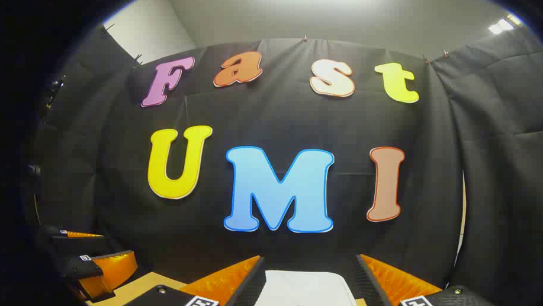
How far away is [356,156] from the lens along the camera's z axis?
0.563m

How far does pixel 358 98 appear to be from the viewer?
636 mm

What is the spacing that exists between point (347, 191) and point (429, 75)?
0.804 metres

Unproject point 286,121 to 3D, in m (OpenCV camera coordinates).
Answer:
(0.048, -0.118, 0.624)

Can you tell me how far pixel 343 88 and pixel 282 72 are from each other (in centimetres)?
25.1

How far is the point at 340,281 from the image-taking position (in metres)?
0.288

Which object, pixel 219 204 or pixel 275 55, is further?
pixel 275 55

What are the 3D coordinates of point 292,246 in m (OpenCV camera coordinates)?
(0.054, 0.327, 0.520)

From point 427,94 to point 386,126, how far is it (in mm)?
331

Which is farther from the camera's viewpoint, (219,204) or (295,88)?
(295,88)

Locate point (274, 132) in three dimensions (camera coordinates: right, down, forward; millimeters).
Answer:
(8, -75, 614)

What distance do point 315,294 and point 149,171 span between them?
71.2 cm

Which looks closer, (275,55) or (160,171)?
(160,171)

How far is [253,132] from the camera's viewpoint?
2.044 feet

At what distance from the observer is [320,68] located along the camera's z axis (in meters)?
0.707

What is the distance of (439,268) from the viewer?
374 millimetres

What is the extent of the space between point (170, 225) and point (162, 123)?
44.8 centimetres

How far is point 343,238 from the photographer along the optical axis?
1.688 ft

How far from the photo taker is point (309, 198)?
1.735 ft

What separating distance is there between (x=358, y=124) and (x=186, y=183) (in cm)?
63.1

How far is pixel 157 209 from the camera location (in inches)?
23.40
